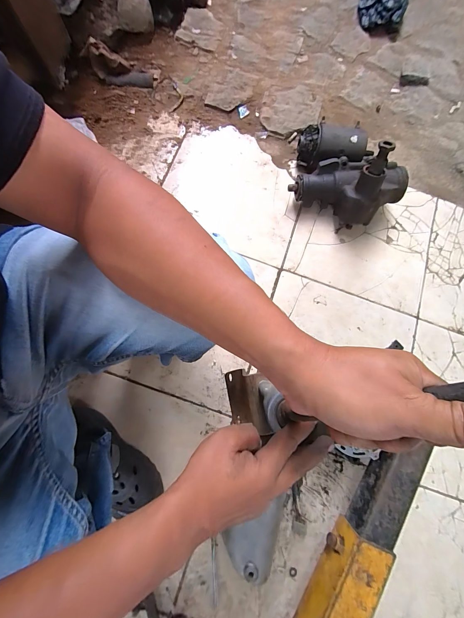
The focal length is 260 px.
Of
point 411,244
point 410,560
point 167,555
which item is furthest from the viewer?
point 411,244

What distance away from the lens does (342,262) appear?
715 millimetres

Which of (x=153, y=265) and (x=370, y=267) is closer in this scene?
(x=153, y=265)

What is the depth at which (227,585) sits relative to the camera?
23.47 inches

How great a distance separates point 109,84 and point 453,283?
1.11 meters

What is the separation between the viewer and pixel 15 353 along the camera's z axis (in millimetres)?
284

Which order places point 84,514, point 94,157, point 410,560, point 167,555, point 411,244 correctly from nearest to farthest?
point 94,157
point 167,555
point 84,514
point 410,560
point 411,244

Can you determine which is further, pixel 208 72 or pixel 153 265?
pixel 208 72

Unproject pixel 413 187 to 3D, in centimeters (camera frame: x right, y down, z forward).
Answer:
(52.8, -36.3, 72.9)

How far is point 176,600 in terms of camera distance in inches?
22.82

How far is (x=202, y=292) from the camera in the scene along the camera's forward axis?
18.8 cm

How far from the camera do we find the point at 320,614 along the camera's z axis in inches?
18.41

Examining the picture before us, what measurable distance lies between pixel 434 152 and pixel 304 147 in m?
0.41

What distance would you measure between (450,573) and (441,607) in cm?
6.7

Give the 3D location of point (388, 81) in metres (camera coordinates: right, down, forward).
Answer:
(0.481, -0.709, 0.740)

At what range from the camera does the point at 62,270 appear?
0.864 feet

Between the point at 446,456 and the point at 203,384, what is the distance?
59.8 centimetres

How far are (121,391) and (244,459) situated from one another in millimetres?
472

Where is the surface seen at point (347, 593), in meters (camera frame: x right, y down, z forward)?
(0.188, 0.456, 0.463)

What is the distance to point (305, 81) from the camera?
740mm

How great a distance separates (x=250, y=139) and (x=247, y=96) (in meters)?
0.13

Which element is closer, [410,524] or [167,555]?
[167,555]

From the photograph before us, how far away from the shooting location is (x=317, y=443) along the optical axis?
0.942 feet
